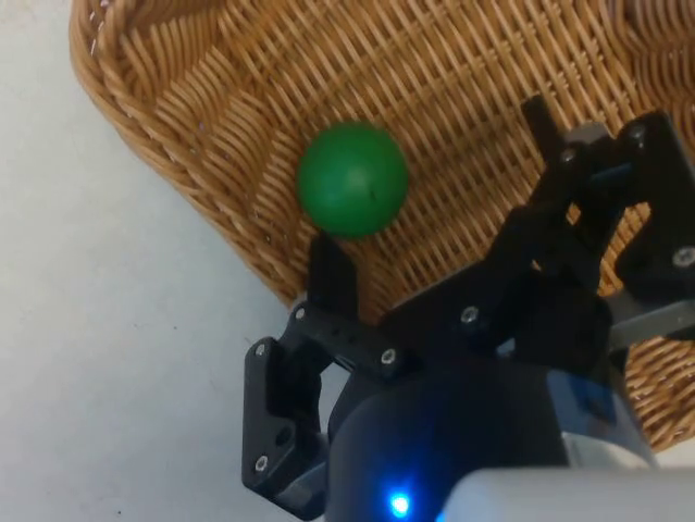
Input: how far apart the ball near x=354, y=178 and point x=447, y=60
No need to be exact. Answer in a sentence.
Output: The distance is about 6 cm.
Input: how far apart point x=379, y=239 and point x=165, y=306
No need to be exact. Answer in a sentence.
Output: The distance is about 12 cm.
Input: how far apart point x=39, y=305 and point x=53, y=108
No need to be exact. Answer in a sentence.
Output: The distance is about 11 cm.
Input: how far apart point x=241, y=22 and point x=51, y=332
No need to be exact. Answer in a sentence.
Output: The distance is about 19 cm.
Input: Is point x=165, y=306 less than 14 cm away from where the picture was taken? True or false?
Output: False
Input: depth of the ball near x=354, y=178
No need to be exact. Answer in a sentence.
Output: The ball near x=354, y=178 sits about 25 cm away.
Input: Assess if point x=51, y=332 is at a larger distance from the camera than point x=447, y=60. True or false?
Output: True
Input: checking depth order, point x=53, y=108 or point x=39, y=305 nearer the camera? Answer in a sentence.
Output: Point x=53, y=108 is closer to the camera.
